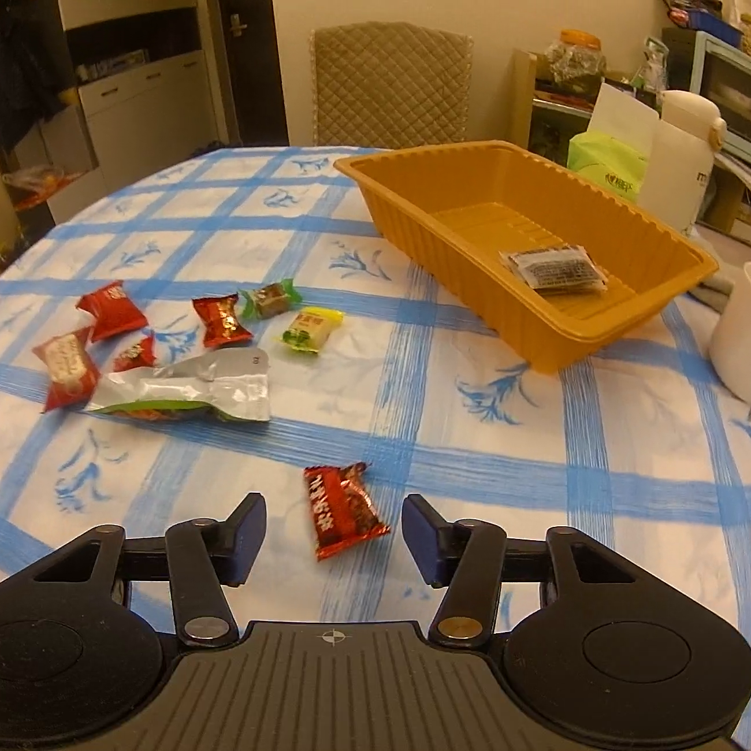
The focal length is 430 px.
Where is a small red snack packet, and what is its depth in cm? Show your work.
Location: (343, 512)
Edge pixels: (311, 514), (372, 504)
Apparent size = √((372 - 311)² + (514 - 504)²) = 62 px
Actual size ≈ 2.7 cm
Depth = focal length · actual size / apparent size = 430 · 2.7 / 62 = 18.7 cm
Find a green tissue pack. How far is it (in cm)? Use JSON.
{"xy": [606, 165], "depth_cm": 37.1}
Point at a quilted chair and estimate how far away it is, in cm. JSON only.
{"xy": [392, 81], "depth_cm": 90.2}
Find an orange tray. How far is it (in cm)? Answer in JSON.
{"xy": [450, 272], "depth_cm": 28.3}
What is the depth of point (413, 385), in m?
0.250
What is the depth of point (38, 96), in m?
1.375
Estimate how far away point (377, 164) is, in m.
0.345
